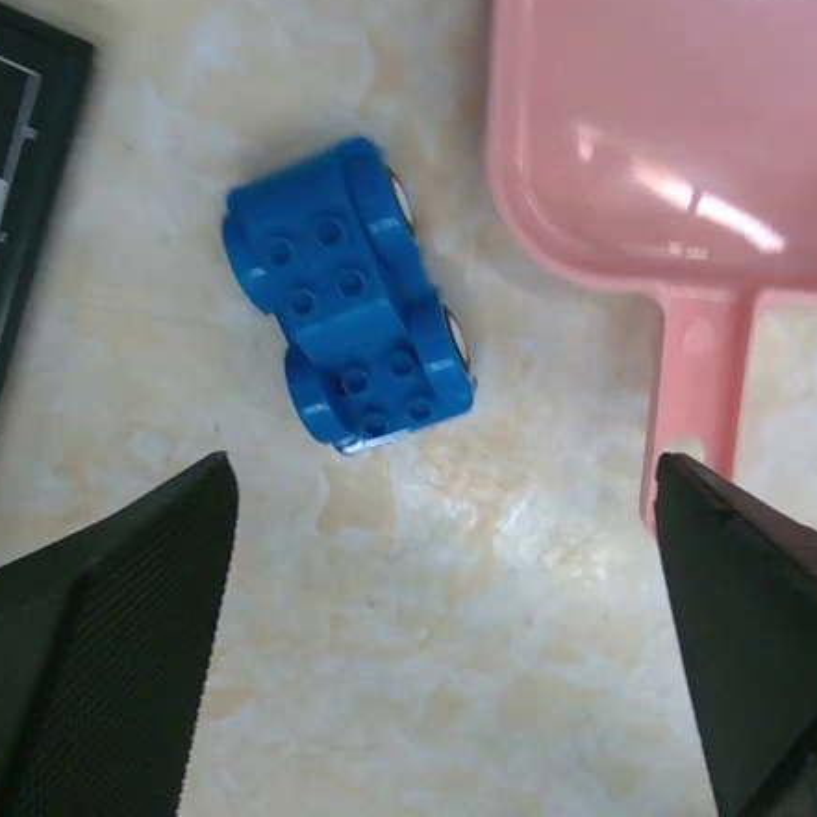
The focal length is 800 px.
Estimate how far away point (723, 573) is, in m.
0.11
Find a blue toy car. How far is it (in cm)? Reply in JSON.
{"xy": [315, 232], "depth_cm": 23.4}
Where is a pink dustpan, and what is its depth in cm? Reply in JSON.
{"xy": [741, 76], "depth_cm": 24.8}
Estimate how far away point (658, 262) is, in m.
0.27
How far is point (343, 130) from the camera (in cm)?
26.3
